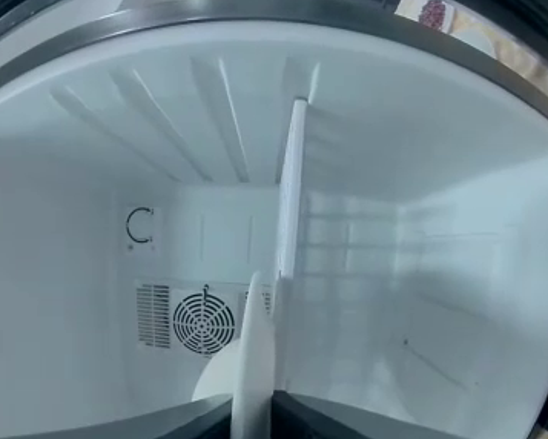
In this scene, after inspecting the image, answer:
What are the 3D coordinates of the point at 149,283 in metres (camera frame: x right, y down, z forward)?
(-0.160, 0.076, 0.266)

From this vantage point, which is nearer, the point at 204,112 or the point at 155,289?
the point at 204,112

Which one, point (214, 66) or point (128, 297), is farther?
point (128, 297)

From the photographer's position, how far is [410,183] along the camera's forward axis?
0.707 feet

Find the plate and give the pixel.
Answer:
[217,379]

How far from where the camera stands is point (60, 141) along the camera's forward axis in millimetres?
140

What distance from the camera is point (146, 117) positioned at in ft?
0.429

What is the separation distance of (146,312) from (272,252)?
18.4 centimetres

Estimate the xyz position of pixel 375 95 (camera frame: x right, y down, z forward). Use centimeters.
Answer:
(4.8, -6.1, 10.8)

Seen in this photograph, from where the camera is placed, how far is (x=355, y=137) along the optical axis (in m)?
0.150

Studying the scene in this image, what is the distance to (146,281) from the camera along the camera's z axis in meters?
0.267

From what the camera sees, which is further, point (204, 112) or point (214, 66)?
point (204, 112)

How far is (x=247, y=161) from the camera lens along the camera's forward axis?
206 mm

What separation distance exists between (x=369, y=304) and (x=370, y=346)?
0.190 ft

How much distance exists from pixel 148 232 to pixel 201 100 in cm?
21.0

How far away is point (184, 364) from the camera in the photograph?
0.254 meters

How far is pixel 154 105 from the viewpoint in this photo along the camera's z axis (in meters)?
0.120

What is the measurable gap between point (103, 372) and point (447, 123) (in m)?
0.410
